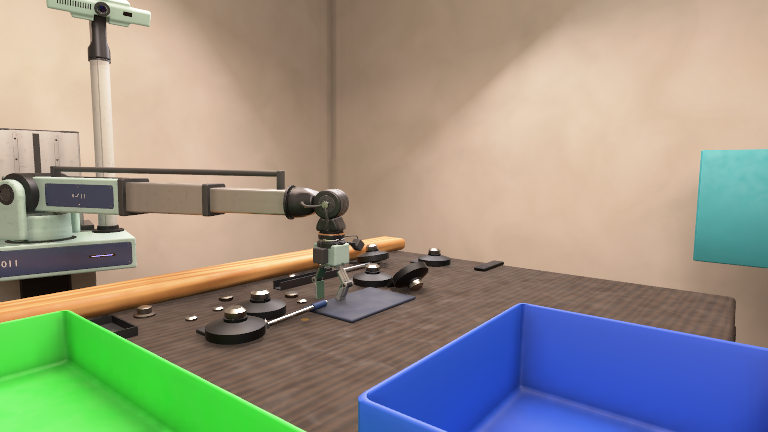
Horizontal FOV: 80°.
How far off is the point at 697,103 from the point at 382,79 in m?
1.698

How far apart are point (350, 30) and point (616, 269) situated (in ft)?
7.117

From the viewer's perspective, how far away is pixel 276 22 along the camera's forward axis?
278.8 centimetres

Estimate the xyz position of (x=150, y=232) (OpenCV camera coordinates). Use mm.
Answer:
(-1154, 82, 2273)

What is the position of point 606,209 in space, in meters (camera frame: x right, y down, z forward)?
(1.048, -0.031, 2.167)

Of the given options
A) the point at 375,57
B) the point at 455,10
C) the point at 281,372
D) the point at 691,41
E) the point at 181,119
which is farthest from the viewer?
the point at 375,57

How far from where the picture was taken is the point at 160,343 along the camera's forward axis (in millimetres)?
834

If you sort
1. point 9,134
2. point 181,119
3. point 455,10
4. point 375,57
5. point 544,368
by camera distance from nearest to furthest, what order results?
point 544,368 < point 9,134 < point 181,119 < point 455,10 < point 375,57

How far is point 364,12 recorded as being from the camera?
9.730 ft

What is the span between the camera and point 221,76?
252.2 cm

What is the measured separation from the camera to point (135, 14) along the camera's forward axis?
54.93 inches

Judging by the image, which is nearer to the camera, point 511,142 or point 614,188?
point 614,188

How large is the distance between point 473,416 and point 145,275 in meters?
2.146

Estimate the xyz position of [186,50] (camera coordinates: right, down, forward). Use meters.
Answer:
(-1.011, -0.848, 2.356)

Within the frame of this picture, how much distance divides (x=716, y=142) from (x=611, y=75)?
52.0 cm

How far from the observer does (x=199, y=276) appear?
1161 millimetres

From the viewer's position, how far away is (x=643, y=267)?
2.090 meters

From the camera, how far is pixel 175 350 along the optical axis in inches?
31.61

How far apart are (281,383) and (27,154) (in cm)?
122.5

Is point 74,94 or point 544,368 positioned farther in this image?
point 74,94

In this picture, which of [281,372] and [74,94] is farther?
[74,94]

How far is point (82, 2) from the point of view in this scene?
130.7cm

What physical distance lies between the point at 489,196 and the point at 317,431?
210.8cm
